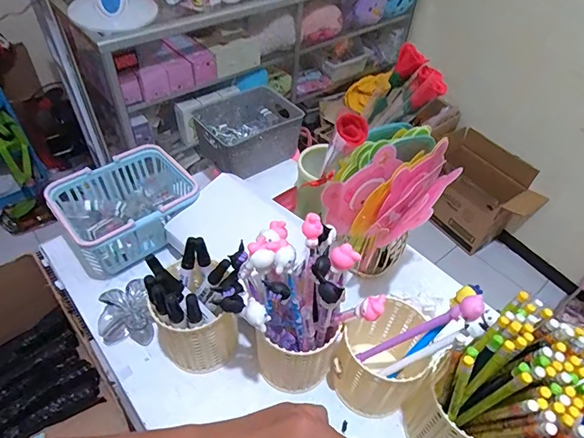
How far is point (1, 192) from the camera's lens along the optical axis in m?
1.893

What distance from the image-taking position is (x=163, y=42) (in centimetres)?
126.6

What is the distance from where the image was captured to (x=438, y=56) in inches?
75.27

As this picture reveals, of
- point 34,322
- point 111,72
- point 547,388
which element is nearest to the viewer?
point 547,388

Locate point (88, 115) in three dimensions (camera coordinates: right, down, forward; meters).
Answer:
(-0.894, -0.457, 1.778)

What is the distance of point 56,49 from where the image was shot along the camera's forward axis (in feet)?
4.991

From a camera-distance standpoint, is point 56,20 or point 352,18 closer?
point 56,20

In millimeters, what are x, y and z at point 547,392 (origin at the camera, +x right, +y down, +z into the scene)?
(169, 114, 267)

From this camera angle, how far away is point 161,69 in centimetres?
128.9

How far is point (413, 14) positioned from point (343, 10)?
1.310ft

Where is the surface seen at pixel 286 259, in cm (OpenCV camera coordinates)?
(-0.4, 3.4, 33.7)

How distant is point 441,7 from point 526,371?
6.323 ft

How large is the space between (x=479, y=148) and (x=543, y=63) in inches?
16.97

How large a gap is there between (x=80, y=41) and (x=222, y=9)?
0.517m

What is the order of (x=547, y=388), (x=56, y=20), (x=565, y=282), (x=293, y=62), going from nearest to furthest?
(x=547, y=388)
(x=56, y=20)
(x=293, y=62)
(x=565, y=282)

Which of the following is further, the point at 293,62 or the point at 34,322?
the point at 293,62

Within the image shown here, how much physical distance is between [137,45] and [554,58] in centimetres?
153.1

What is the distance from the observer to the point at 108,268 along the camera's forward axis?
0.506m

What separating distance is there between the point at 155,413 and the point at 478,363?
309 mm

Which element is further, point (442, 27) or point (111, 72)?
point (442, 27)

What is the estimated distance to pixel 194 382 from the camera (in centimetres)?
43.1

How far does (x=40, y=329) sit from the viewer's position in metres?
0.766

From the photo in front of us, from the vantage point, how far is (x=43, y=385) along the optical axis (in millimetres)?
723
